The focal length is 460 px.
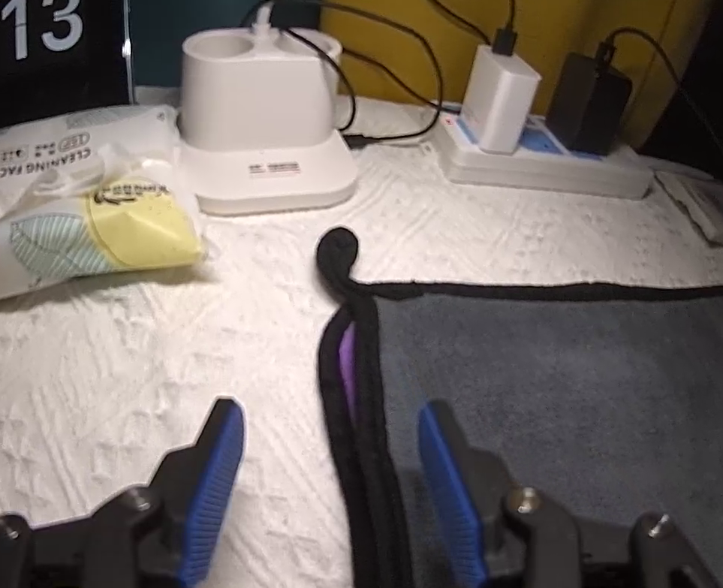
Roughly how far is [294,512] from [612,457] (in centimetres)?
12.5

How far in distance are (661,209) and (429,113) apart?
21.3 centimetres

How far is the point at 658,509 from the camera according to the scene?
141 millimetres

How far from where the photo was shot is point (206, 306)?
0.606 feet

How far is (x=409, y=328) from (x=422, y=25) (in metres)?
0.230

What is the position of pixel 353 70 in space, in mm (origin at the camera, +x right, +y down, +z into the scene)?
(-3, -166, 314)

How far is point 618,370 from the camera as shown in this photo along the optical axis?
189 mm

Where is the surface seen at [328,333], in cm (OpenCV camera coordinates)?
(-1.3, 1.6, 18.6)

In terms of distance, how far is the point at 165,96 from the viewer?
260 mm

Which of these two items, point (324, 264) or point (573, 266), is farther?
point (573, 266)

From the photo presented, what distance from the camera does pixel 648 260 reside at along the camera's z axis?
271mm

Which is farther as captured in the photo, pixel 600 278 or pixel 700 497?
pixel 600 278

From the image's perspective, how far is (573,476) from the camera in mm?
150

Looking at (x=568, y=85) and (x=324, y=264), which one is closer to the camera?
(x=324, y=264)

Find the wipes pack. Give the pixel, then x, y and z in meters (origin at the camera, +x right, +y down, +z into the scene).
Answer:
[28, 232], at (-0.128, -0.024, 0.143)

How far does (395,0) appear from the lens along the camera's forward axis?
0.272 meters

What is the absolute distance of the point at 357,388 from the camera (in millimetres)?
160

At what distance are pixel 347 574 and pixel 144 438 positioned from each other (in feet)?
0.272
